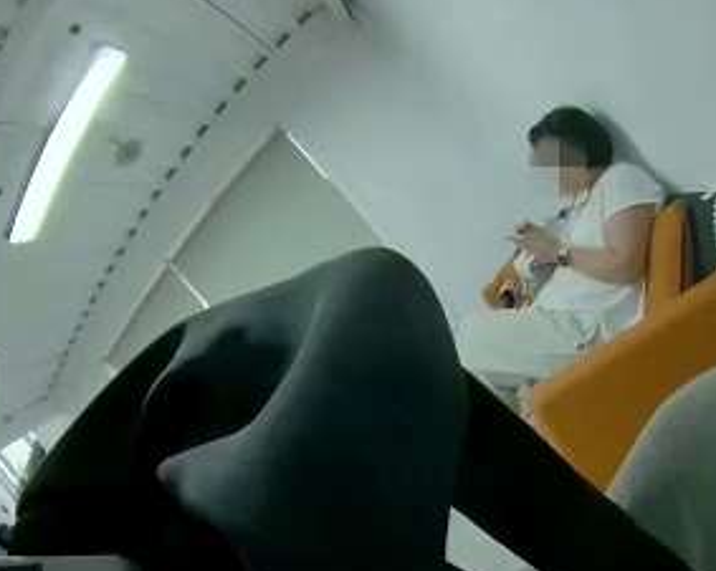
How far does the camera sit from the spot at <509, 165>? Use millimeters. about 2600 mm
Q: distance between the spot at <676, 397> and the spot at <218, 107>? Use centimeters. about 355.5 cm
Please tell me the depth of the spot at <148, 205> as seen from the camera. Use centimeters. about 345.2 cm
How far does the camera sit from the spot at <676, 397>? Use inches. about 8.4 in
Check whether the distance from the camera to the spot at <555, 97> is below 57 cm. no
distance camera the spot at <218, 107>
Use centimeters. about 312.5 cm
